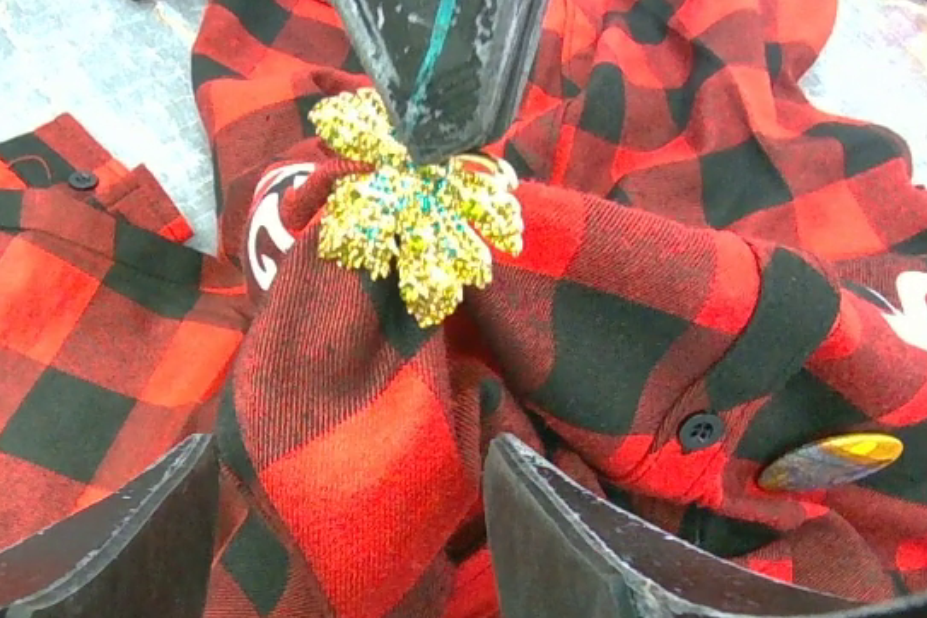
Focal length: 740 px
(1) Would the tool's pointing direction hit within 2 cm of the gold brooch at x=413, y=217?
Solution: no
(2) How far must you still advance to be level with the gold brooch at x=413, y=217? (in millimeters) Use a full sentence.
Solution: The gripper's remaining advance to be level with the gold brooch at x=413, y=217 is 19 mm.
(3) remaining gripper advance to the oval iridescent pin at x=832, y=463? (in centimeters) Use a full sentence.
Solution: Moving straight along its axis, the tool tip reaches the level of the oval iridescent pin at x=832, y=463 after 3.5 cm.
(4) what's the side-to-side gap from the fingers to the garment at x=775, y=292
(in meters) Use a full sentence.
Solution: The lateral offset of the garment at x=775, y=292 from the gripper fingertips is 0.102 m to the right.
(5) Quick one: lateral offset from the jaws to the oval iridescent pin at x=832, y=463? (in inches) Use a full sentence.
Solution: The horizontal offset in the image from the tool tip to the oval iridescent pin at x=832, y=463 is 5.7 in to the right.
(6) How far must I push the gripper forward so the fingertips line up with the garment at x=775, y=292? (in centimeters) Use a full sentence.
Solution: The approach depth from the fingertips to the garment at x=775, y=292 is about 4.3 cm.
